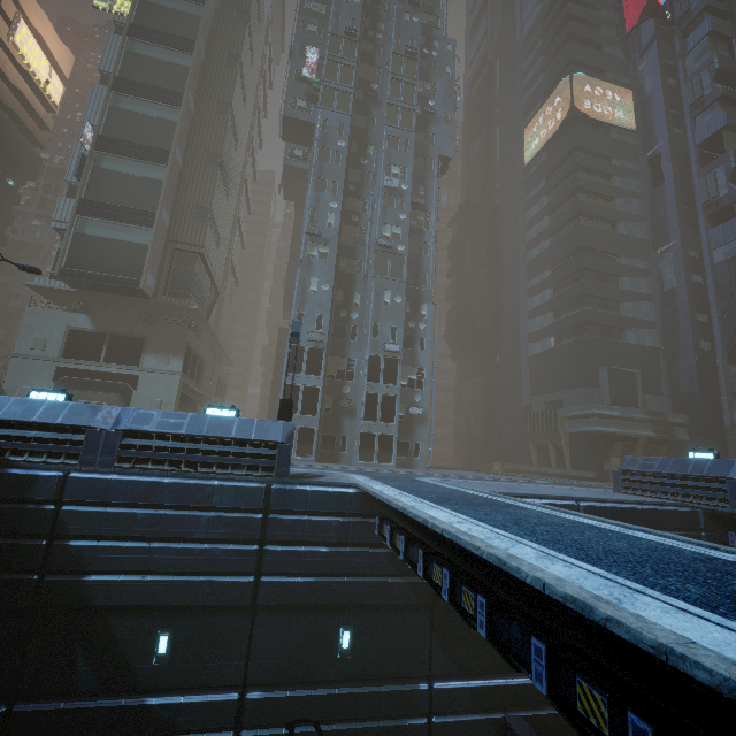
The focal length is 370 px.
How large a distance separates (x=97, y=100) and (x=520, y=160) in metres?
47.9

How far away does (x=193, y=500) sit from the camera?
11.7 meters

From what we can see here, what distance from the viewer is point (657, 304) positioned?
37531 mm

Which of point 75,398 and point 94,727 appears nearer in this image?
point 94,727

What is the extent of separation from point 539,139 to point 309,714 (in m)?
57.9

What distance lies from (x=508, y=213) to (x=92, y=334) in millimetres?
47547

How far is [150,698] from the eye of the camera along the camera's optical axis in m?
10.5

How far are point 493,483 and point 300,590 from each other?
11.7 meters

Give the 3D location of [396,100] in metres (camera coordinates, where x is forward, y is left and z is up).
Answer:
(34.31, -2.63, 24.93)

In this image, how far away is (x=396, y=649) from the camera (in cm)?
1230

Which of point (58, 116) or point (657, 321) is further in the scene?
point (58, 116)

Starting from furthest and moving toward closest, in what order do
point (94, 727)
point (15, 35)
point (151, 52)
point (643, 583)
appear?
point (15, 35) > point (151, 52) > point (94, 727) > point (643, 583)

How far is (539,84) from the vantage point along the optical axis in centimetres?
4769

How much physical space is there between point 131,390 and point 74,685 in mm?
23171

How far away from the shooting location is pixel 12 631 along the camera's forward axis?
33.6 ft

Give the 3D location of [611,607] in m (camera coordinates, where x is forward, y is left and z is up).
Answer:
(3.13, -2.07, -2.04)

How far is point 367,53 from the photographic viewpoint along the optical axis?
36.6m

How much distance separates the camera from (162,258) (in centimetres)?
3181

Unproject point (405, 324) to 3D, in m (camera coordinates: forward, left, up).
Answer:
(31.67, -3.22, 3.71)

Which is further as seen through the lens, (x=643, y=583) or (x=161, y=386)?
(x=161, y=386)

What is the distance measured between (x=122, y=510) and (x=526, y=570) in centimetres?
1188

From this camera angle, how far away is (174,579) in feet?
36.6

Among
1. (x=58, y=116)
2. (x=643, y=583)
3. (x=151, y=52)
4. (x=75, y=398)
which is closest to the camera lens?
(x=643, y=583)
